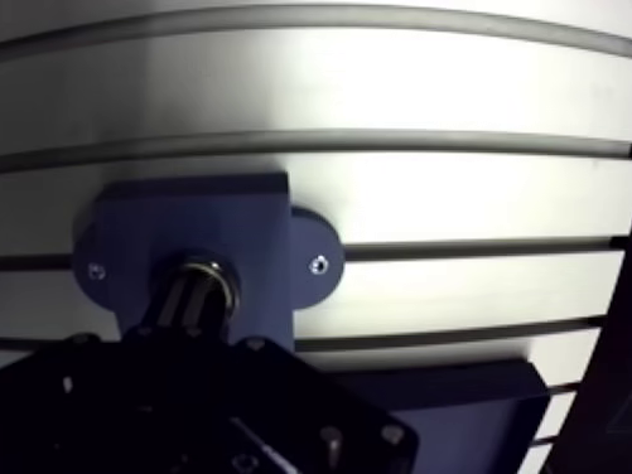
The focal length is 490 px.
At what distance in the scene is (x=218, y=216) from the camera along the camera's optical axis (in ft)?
0.57

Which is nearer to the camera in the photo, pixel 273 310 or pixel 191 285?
pixel 191 285

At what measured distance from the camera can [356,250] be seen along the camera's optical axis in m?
0.22

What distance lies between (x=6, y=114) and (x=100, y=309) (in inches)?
4.01

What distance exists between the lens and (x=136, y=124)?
18.0 cm

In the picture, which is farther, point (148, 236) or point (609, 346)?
point (609, 346)

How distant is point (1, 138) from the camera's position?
174 millimetres

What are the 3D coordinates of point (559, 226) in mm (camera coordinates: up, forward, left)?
(6, 214, -119)

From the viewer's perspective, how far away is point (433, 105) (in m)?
0.19

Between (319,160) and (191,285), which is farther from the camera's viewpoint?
(319,160)

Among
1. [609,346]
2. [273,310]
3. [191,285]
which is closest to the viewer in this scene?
[191,285]

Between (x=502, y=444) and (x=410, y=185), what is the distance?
18.1cm

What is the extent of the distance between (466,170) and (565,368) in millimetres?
148

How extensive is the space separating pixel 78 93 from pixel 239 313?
0.11 meters

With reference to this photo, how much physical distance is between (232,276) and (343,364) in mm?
90

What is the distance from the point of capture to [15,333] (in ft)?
0.71

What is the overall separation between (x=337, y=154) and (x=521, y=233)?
96 millimetres

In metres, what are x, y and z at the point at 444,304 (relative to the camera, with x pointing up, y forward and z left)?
(-0.032, 0.227, -0.062)

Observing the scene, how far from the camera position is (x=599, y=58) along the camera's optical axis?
0.18 meters

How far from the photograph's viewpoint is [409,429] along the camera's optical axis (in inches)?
3.82

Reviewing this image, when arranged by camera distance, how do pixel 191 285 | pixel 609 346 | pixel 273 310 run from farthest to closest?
pixel 609 346 → pixel 273 310 → pixel 191 285

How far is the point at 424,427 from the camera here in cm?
25.7

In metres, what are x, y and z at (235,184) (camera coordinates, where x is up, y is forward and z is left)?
(0.020, 0.181, 0.030)
